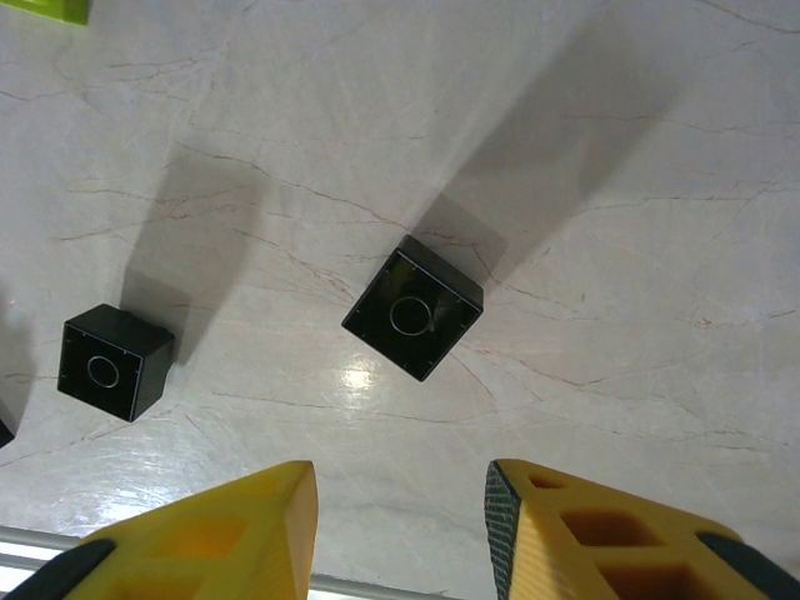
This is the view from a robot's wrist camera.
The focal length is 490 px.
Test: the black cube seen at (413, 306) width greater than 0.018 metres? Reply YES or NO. YES
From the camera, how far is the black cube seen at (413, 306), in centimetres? Looks like 15 centimetres.
